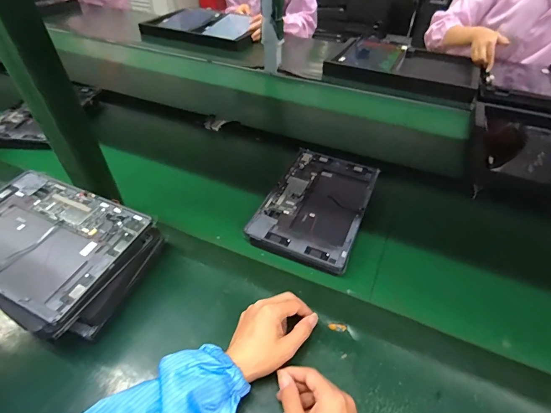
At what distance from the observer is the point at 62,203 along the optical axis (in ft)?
1.57

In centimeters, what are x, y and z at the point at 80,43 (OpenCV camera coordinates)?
(-71.7, -59.9, 118.5)

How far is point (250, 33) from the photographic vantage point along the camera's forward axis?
3.844ft

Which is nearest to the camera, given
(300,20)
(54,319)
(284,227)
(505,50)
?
(54,319)

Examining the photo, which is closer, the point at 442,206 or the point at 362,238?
the point at 362,238

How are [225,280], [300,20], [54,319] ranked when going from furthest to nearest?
[300,20]
[225,280]
[54,319]

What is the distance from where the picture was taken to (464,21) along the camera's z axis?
1075mm

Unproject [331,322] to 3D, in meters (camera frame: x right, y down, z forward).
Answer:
(0.075, 0.156, 0.434)

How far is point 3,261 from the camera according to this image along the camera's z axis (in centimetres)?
40.7

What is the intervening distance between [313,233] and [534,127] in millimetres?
622

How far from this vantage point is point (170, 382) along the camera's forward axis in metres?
0.32

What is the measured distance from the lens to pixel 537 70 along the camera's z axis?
37.90 inches

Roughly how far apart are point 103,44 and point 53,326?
1163 mm

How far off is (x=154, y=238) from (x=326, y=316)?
269 millimetres

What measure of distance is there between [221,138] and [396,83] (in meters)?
0.54

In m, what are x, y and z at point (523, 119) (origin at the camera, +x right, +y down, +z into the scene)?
(0.588, -0.207, 0.763)

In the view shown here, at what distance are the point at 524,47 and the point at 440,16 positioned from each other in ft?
0.93

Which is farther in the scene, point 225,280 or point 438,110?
point 438,110

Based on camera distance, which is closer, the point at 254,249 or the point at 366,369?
the point at 366,369

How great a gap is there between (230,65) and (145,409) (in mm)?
987

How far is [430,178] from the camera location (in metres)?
0.66

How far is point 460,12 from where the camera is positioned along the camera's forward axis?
1067 mm

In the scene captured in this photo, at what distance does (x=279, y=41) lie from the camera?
3.034ft
